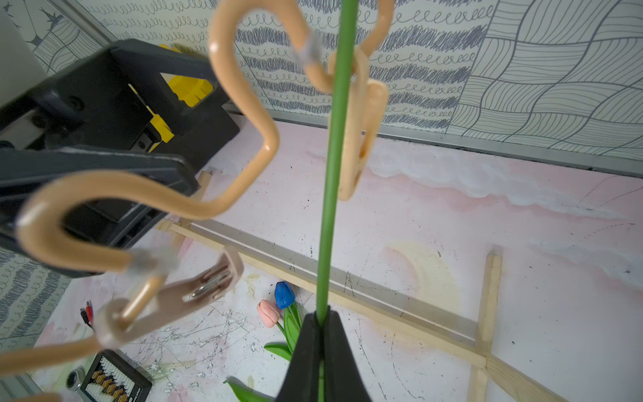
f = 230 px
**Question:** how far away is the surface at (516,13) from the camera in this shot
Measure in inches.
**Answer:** 9.9 inches.

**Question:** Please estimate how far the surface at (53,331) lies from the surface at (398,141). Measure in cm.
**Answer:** 88.0 centimeters.

